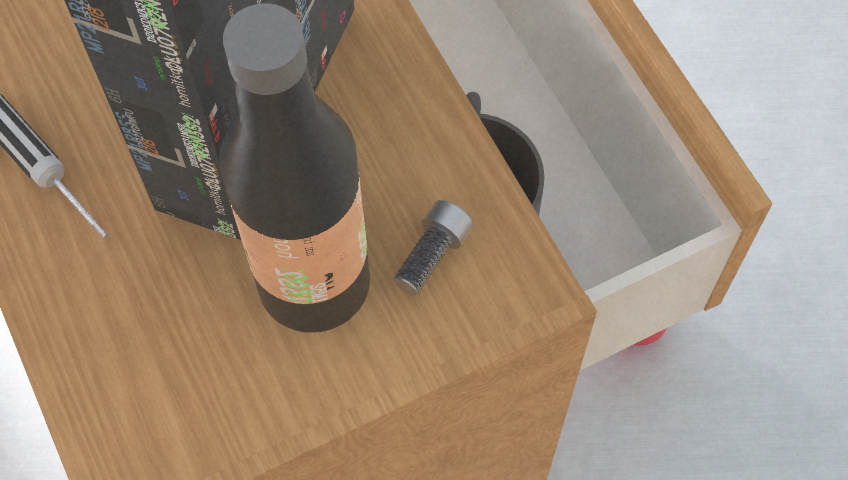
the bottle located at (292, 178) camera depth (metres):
0.554
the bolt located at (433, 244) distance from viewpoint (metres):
0.694
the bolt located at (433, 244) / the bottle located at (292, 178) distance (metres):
0.155
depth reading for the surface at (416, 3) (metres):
0.974
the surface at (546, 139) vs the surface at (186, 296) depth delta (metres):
0.221
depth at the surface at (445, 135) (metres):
0.744
